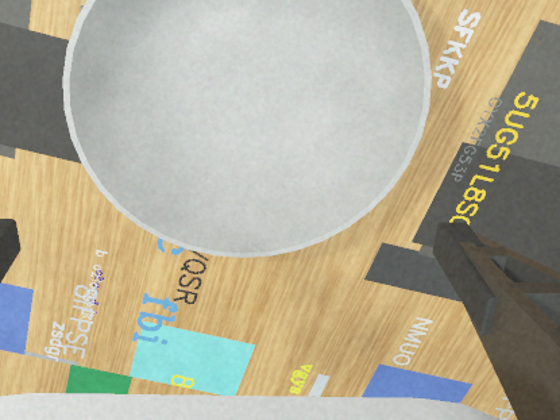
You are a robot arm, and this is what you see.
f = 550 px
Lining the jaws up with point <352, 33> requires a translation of 6.2cm right and 2.2cm up.
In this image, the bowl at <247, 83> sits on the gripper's right.
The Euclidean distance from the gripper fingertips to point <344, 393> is 31.9cm.
